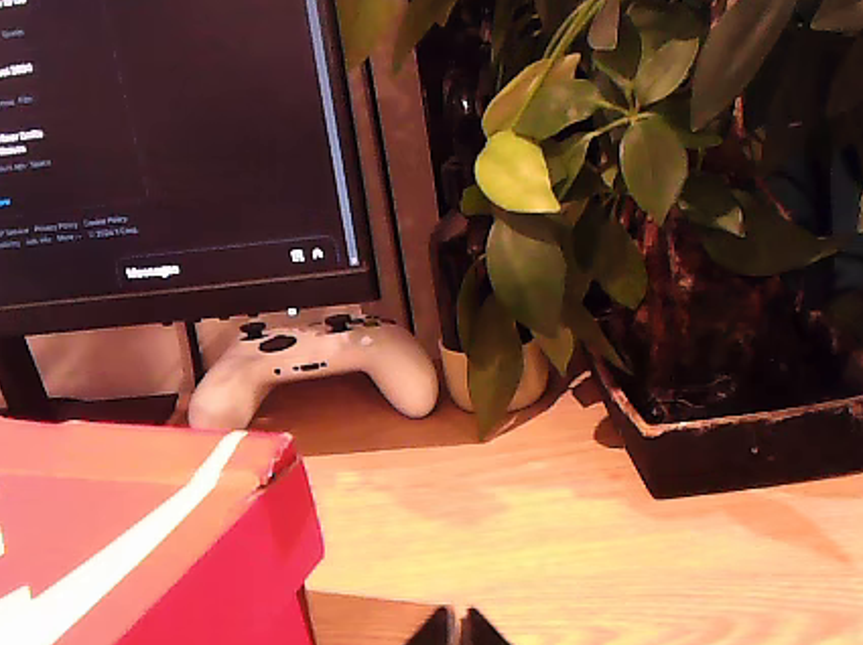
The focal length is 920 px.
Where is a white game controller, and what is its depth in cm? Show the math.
Pixel: (271, 355)
Endpoints: (203, 377), (432, 362)
Span in pixels = √((432 − 203)² + (377 − 362)²) = 229 px
True span ≈ 14.8 cm
Depth = focal length × true span ÷ span in pixels = 920 × 14.8 ÷ 229 = 59.5 cm
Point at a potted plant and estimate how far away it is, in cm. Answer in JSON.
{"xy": [703, 86], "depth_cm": 37.3}
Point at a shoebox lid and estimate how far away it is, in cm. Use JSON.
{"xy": [39, 617], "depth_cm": 25.5}
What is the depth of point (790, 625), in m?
0.373
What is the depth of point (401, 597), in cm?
42.6
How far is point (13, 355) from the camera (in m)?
0.611
